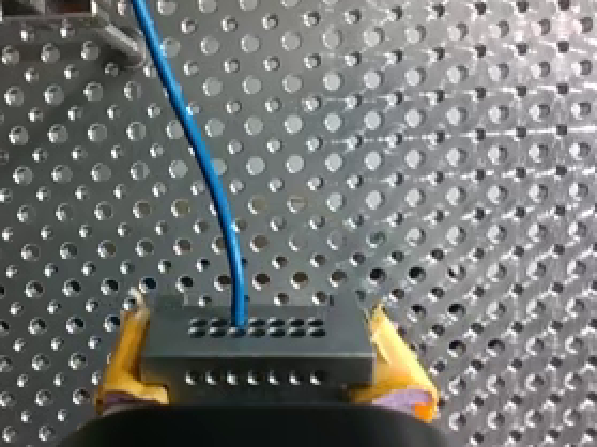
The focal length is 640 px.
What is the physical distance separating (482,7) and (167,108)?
0.161m

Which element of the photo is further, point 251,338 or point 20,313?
point 20,313

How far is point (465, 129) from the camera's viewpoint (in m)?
0.331

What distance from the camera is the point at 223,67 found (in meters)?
0.322

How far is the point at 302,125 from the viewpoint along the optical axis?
12.90 inches

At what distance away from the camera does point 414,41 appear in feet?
1.070

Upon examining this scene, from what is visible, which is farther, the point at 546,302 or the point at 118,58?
the point at 546,302

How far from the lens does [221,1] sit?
31.8 cm

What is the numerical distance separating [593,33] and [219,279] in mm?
220

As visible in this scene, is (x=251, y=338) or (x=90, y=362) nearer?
(x=251, y=338)

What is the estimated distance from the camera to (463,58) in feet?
1.073

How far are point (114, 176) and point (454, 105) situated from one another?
0.573 feet

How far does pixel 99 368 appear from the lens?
33.8 centimetres

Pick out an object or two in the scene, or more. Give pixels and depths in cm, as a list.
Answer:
- connector (257,341): 12.0 cm

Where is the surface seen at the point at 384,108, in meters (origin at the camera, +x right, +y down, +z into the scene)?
(0.042, -0.057, 0.328)

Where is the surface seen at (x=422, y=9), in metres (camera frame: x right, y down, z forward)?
(0.060, -0.104, 0.323)

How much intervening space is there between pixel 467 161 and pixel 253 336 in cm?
23.6

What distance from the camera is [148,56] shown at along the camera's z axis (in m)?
0.321
